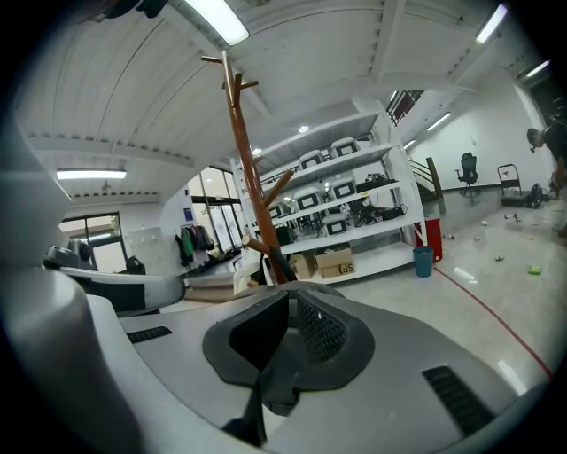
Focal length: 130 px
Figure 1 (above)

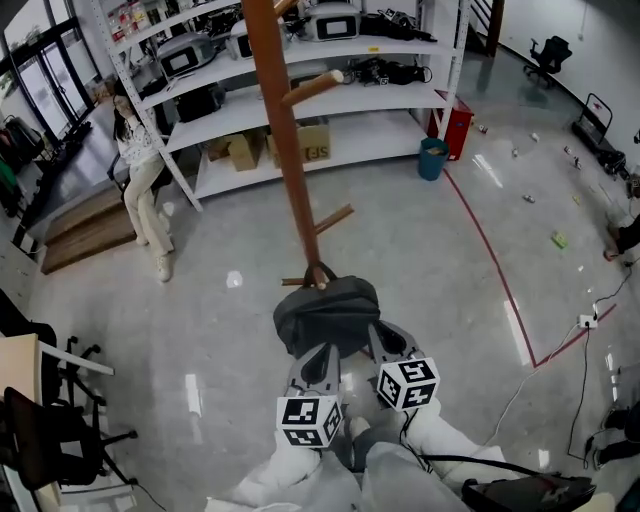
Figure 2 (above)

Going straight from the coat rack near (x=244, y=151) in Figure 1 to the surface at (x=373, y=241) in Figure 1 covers two hundred nineteen centimetres.
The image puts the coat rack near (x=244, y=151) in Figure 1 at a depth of twenty-seven centimetres.
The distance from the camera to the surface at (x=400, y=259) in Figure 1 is one hundred twenty-three centimetres.
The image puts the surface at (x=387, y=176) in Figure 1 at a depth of one hundred fifty-three centimetres.
